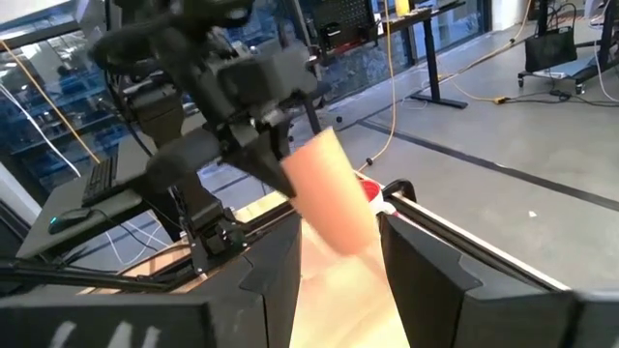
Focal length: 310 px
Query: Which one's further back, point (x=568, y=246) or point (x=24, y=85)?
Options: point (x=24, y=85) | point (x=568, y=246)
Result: point (x=24, y=85)
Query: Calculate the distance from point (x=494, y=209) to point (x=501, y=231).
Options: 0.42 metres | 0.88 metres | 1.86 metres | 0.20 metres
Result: 0.20 metres
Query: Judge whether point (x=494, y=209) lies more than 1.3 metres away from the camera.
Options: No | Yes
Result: Yes
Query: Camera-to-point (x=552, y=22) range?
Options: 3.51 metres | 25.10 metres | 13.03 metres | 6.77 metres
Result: 3.51 metres
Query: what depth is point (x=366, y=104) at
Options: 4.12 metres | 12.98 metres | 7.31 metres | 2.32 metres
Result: 4.12 metres
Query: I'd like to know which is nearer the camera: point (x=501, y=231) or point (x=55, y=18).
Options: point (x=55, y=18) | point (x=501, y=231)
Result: point (x=501, y=231)
